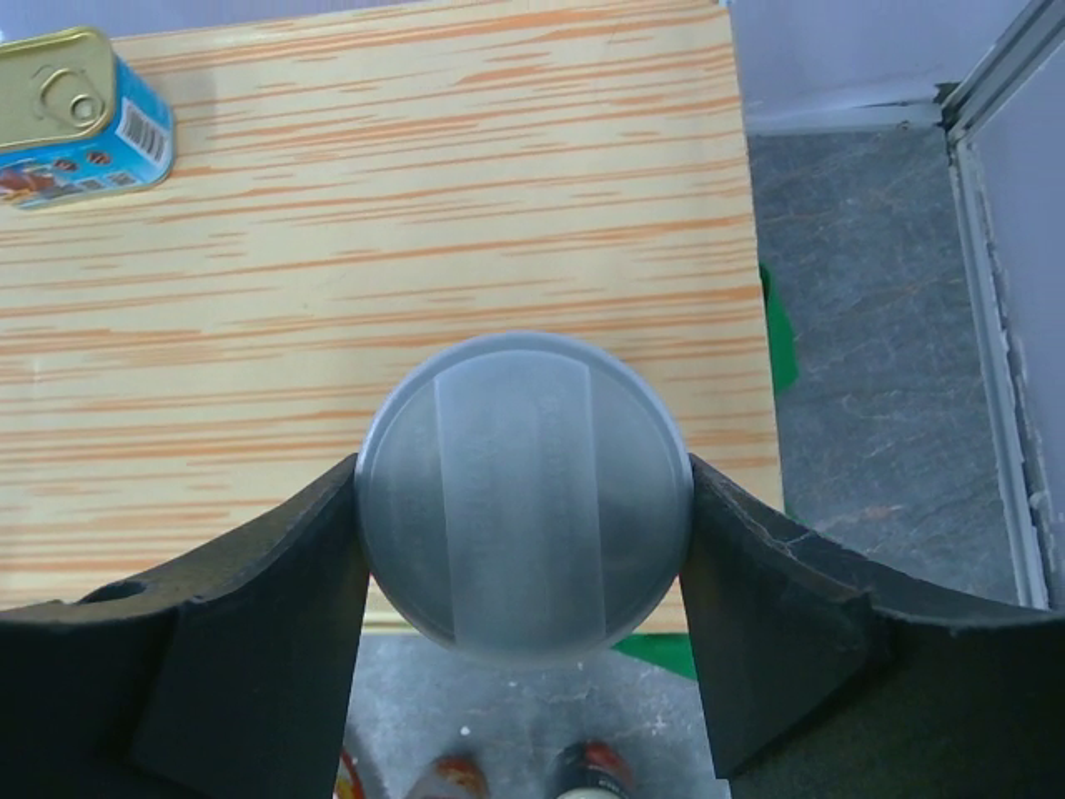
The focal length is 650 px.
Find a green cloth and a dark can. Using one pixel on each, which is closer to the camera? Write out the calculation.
Green cloth: at (663, 650), depth: about 52.6 cm
Dark can: at (589, 769), depth: about 46.9 cm
Compare the depths: 46.9 < 52.6
Closer to the camera: dark can
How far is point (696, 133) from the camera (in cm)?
29.4
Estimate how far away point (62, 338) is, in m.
0.315
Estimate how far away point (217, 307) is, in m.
0.309
